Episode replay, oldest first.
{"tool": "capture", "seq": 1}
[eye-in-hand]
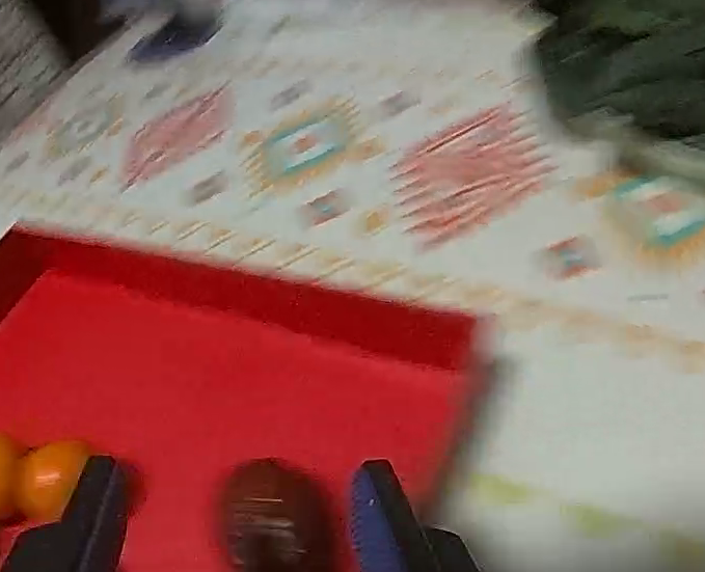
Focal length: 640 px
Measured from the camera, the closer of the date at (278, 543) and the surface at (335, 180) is the date at (278, 543).
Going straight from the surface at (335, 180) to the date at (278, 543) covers 19 cm.
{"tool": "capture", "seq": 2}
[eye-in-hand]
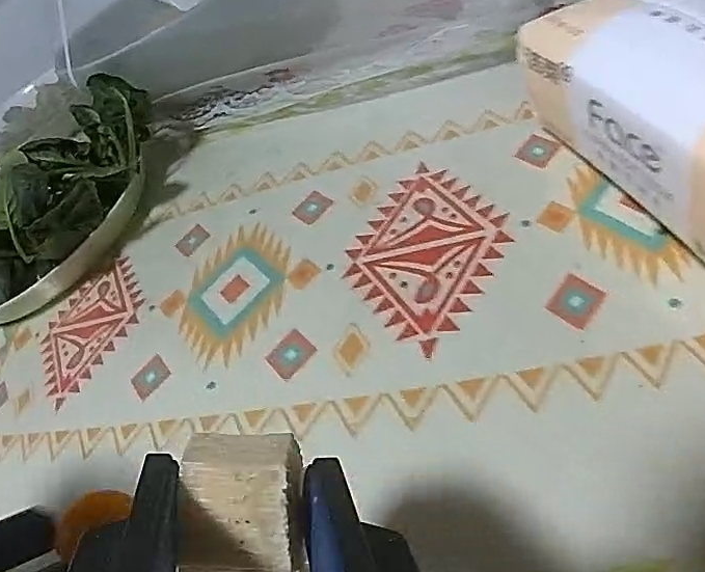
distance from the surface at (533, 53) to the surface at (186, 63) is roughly 22 cm
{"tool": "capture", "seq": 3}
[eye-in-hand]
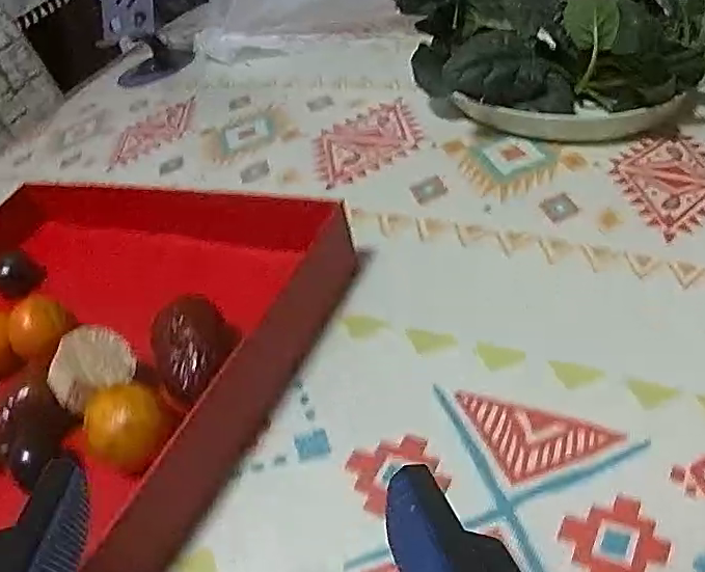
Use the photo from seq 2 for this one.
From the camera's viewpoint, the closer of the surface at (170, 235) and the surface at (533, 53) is the surface at (533, 53).
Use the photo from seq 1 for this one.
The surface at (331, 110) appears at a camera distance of 35 cm.
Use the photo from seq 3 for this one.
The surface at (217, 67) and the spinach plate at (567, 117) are 34 cm apart.
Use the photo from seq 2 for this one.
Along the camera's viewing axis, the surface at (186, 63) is 37 cm out.
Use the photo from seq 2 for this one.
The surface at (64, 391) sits 29 cm from the camera.
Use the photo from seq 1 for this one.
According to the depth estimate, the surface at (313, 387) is 22 cm from the camera.
